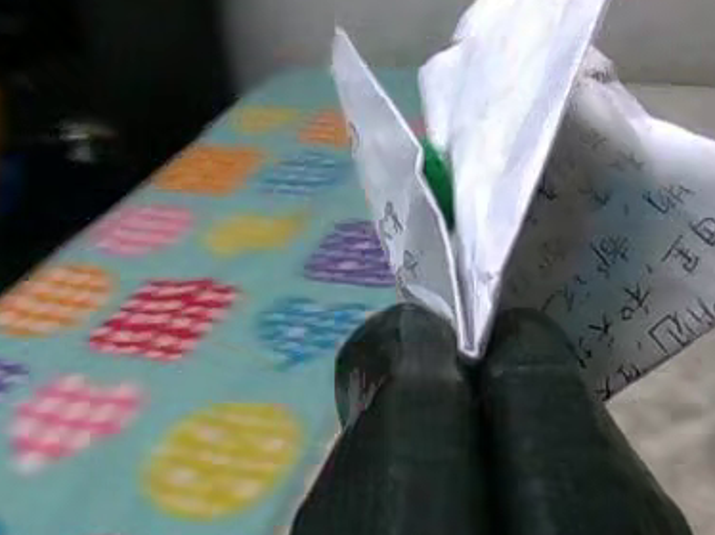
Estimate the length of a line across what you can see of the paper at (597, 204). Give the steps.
Real size ≈ 5.9 cm
Edges: (472, 6), (685, 344)
Apparent size = √((685 − 472)² + (344 − 6)²) = 400 px
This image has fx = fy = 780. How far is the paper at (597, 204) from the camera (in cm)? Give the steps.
Depth = focal length × real size ÷ apparent size = 780 × 5.9 ÷ 400 = 11.5 cm
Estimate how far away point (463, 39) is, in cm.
11.9
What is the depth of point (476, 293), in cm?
8.8
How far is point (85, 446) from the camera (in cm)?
66.7
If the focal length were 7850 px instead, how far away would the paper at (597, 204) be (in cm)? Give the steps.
Depth = focal length × real size ÷ apparent size = 7850 × 5.9 ÷ 400 = 115.8 cm
